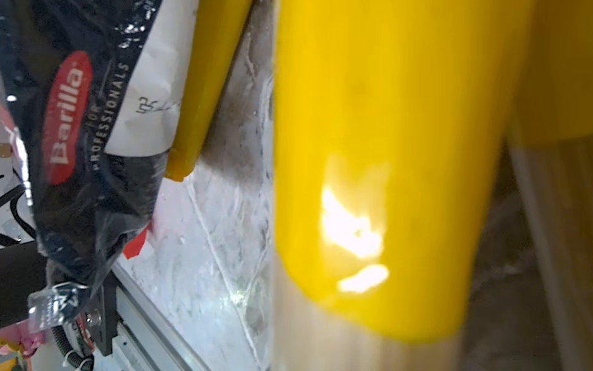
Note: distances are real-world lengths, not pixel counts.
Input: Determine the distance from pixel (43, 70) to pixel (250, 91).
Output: 7.7 cm
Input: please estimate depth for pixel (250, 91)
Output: 18.5 cm
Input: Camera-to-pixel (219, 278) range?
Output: 23.5 cm
